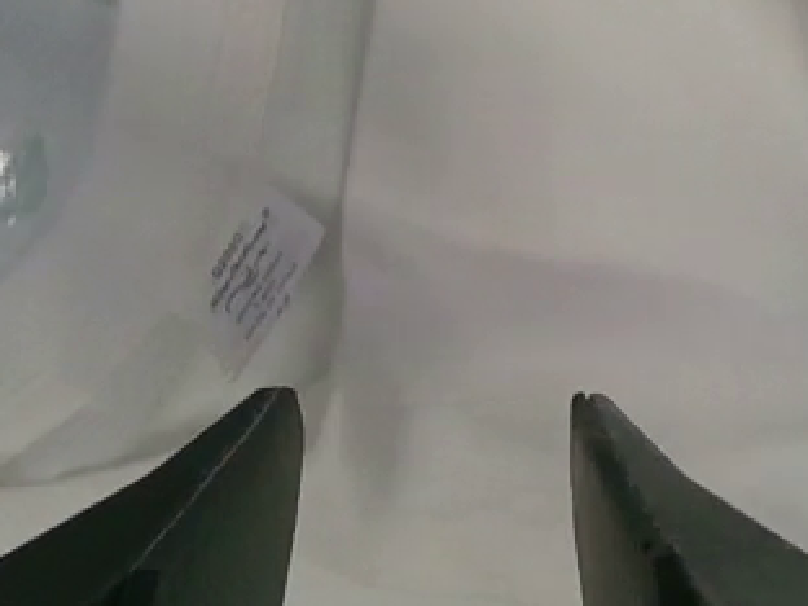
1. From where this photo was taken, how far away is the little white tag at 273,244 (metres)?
Close to 0.201m.
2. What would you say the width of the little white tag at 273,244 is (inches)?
About 0.6in, judging by the image.
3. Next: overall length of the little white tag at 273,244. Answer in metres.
Roughly 0.034m.
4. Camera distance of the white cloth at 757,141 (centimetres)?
22.2cm from the camera.
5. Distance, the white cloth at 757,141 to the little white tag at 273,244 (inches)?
That's roughly 4.2in.
